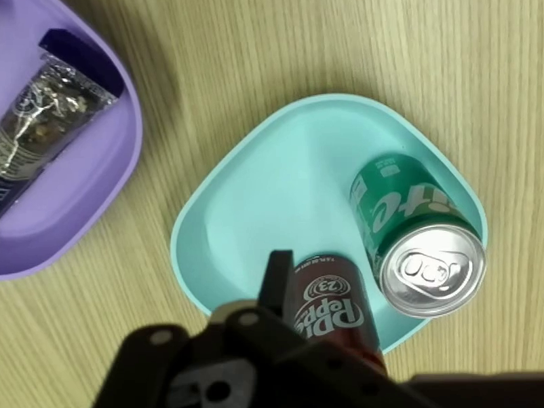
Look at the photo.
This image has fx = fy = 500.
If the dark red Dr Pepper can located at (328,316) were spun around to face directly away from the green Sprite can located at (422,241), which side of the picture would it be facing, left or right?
left
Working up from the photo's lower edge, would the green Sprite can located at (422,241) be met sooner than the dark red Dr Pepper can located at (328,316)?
no
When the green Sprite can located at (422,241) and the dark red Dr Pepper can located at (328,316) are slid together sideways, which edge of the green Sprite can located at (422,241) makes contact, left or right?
left
